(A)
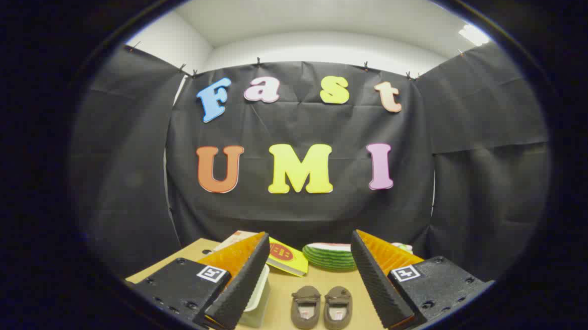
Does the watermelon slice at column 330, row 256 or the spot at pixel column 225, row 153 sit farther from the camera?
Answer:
spot at pixel column 225, row 153
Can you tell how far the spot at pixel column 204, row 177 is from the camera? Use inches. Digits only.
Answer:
36.9
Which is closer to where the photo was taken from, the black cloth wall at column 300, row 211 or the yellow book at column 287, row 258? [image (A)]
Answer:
yellow book
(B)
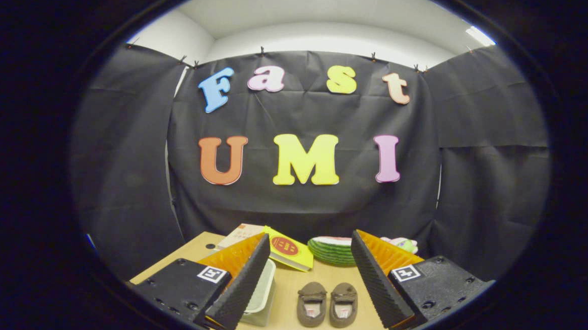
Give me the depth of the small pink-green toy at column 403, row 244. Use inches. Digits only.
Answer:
19.8
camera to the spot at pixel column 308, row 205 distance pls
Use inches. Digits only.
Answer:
34.6
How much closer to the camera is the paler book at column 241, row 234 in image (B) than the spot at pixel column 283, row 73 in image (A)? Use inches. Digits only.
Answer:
11.7
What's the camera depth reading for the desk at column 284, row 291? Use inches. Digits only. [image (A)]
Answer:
17.1
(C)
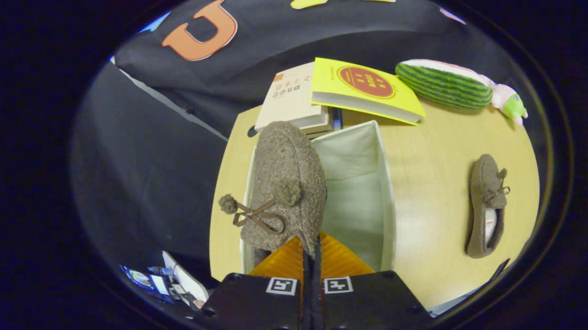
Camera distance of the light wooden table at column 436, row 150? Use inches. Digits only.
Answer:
10.5
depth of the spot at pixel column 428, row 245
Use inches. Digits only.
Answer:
7.7
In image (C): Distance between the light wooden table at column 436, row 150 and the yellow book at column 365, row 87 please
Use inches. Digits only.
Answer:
8.9
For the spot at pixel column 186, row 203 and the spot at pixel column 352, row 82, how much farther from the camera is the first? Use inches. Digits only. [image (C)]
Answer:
19.8
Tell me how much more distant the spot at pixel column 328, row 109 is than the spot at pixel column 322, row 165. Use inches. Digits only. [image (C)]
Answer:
1.9
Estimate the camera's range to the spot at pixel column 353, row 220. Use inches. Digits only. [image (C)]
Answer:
11.6
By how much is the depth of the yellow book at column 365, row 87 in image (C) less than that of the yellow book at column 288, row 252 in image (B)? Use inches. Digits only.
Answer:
11.6
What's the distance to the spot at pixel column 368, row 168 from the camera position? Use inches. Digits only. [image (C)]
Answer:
11.7
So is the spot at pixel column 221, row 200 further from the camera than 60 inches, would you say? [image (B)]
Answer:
no
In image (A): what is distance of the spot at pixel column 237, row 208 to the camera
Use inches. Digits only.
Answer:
35.6
